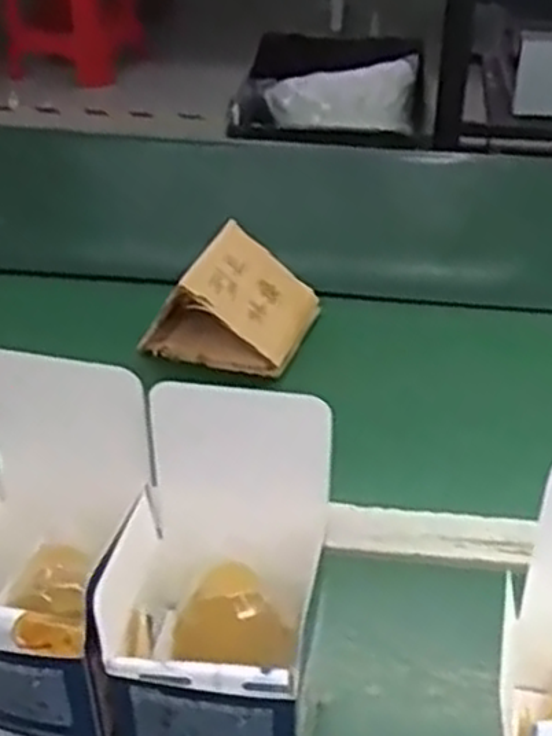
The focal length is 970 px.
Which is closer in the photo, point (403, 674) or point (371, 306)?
point (403, 674)

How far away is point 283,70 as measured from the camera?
267.1 cm

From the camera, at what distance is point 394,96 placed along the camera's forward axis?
8.606ft

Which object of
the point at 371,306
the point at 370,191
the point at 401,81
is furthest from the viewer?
the point at 401,81

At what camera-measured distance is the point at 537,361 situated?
2.762 feet

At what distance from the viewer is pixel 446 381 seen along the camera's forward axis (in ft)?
2.756

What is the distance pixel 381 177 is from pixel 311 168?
6.9cm

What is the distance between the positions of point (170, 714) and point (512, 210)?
64.7 centimetres

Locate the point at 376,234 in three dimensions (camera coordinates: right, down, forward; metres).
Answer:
(0.095, -0.126, 0.917)

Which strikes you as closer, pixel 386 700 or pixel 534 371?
pixel 386 700

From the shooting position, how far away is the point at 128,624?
423mm

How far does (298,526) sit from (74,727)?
136 millimetres

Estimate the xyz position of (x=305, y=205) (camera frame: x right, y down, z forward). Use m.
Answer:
(0.028, -0.153, 0.920)

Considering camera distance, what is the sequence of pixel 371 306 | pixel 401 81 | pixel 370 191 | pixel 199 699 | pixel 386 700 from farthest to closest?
pixel 401 81
pixel 370 191
pixel 371 306
pixel 386 700
pixel 199 699

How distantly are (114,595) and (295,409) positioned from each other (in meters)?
0.112

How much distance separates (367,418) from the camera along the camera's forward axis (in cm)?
82.9

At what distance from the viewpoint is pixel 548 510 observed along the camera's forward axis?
38.9 centimetres

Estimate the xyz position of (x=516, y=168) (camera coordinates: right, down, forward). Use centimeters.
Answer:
(24.4, -20.2, 98.1)

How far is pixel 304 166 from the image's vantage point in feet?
3.057

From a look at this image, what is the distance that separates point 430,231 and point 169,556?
538 millimetres

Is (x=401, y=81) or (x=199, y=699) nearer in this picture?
(x=199, y=699)

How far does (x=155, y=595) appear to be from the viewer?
1.574ft

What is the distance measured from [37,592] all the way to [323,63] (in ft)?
7.832
